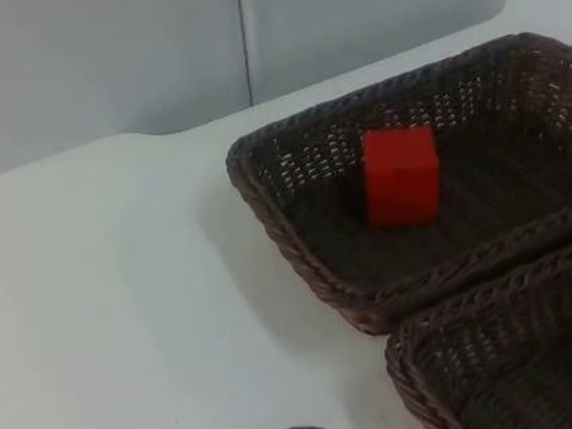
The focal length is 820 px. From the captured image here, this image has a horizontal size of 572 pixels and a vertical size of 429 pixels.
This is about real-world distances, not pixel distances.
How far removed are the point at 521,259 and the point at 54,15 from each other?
391mm

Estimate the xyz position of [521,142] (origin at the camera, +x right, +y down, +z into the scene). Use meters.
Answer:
(0.185, -0.056, 0.660)

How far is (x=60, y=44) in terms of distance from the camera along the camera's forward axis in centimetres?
65.6

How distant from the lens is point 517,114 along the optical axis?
678mm

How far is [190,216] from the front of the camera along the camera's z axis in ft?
2.137

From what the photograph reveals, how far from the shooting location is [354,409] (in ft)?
1.684

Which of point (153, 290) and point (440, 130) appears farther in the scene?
point (440, 130)

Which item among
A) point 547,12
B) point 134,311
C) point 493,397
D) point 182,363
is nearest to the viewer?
point 493,397

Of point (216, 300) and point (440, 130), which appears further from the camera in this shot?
point (440, 130)

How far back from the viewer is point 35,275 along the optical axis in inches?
24.17

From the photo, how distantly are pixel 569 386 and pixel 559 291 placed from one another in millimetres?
58

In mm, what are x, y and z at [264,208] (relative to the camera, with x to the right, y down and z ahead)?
(-14, -4, 546)

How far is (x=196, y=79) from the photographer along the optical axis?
737mm

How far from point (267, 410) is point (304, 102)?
32.5cm

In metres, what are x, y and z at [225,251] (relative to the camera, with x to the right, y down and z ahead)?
(-0.046, 0.028, 0.621)

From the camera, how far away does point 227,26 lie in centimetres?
71.8

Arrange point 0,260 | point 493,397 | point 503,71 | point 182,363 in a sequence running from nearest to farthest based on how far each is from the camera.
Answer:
point 493,397
point 182,363
point 0,260
point 503,71

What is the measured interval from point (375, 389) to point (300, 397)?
48 mm

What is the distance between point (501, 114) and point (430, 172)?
146 mm

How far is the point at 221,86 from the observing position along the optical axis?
75.4 centimetres

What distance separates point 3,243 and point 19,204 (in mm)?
46

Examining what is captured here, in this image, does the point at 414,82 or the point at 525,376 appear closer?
the point at 525,376

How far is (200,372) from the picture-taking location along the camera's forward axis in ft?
1.773
